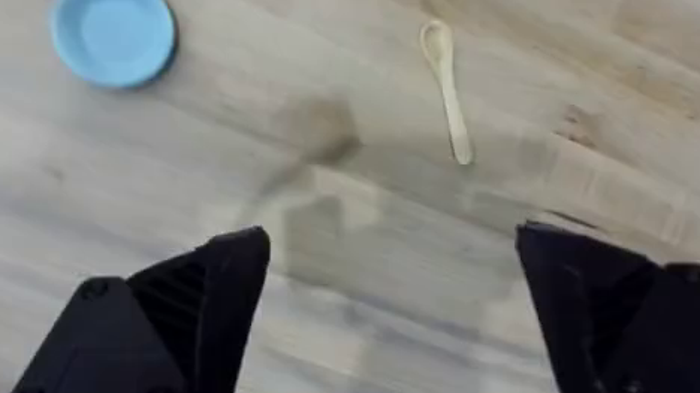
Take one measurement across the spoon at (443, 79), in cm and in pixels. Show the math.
Real span: about 11.0 cm
Edge pixels: (433, 20), (458, 162)
Span in the image = sqrt((458 - 433)^2 + (162 - 20)^2) = 144 px
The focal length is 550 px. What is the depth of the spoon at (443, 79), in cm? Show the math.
Depth = focal length * real span / span in the image = 550 * 11.0 / 144 = 42.0 cm
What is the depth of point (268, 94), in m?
0.403
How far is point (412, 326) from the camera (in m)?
0.431
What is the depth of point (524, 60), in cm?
42.8
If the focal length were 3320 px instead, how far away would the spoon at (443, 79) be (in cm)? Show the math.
Depth = focal length * real span / span in the image = 3320 * 11.0 / 144 = 253.6 cm
